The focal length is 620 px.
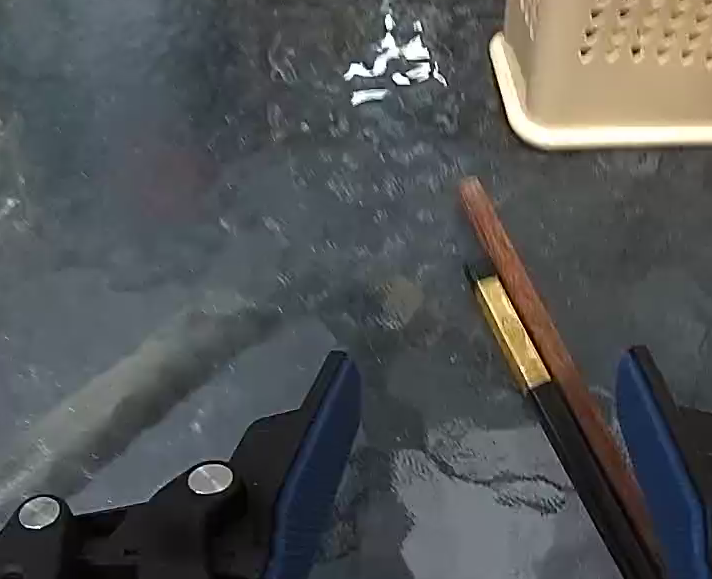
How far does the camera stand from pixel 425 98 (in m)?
0.210

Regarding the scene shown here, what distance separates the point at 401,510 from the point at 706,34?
160 mm

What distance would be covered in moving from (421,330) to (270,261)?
0.158ft

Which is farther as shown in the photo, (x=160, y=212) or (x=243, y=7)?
(x=243, y=7)

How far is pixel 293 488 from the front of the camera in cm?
8.6

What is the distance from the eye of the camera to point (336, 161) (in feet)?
0.642

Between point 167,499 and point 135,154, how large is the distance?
15.1 centimetres

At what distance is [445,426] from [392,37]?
0.157 m

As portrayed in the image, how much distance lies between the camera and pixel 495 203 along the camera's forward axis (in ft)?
0.604

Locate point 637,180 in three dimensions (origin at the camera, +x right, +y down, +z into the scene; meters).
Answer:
(0.093, -0.035, 0.186)

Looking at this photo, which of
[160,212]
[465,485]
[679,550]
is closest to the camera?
[679,550]

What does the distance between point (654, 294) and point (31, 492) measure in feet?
0.607

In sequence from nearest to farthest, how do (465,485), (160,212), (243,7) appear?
(465,485)
(160,212)
(243,7)

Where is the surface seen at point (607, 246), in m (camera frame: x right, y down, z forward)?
(0.075, -0.012, 0.173)

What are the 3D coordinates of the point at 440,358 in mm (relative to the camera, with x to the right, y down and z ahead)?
(22, 18, 159)

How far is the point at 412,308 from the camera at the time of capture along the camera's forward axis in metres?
0.167

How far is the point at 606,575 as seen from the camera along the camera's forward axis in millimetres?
125

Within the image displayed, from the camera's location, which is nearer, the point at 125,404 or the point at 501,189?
the point at 125,404

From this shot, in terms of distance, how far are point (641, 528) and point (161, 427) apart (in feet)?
0.395

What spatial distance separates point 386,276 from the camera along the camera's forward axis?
6.80 inches

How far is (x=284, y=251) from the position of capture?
0.179 metres

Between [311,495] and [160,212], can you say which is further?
[160,212]

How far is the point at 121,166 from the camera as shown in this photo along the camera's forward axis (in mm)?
200
